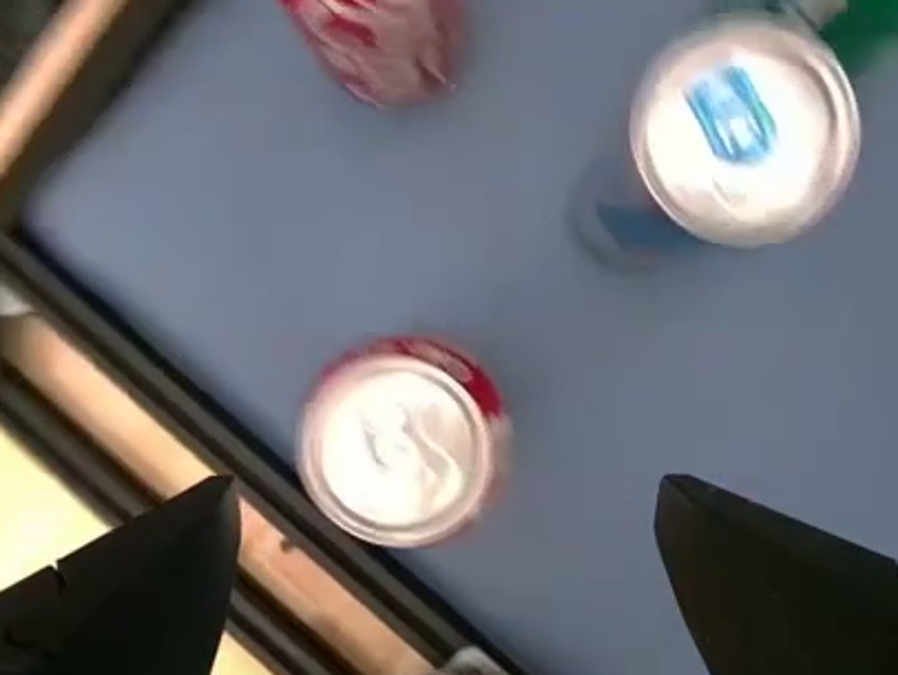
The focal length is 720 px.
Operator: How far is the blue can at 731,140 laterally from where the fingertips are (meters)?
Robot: Right: 0.077 meters.
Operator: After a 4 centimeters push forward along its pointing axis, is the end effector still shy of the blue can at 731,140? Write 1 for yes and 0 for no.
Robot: 1
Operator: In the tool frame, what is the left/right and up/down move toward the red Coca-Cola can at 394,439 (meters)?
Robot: Left: 0.007 meters, down: 0.034 meters.
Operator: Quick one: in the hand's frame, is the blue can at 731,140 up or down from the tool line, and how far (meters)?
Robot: Up: 0.051 meters.
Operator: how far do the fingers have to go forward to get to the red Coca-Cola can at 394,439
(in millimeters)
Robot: 99 millimeters.
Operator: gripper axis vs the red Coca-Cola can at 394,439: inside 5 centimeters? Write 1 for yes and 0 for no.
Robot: 1
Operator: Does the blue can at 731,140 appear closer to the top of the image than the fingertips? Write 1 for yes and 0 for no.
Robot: 1.
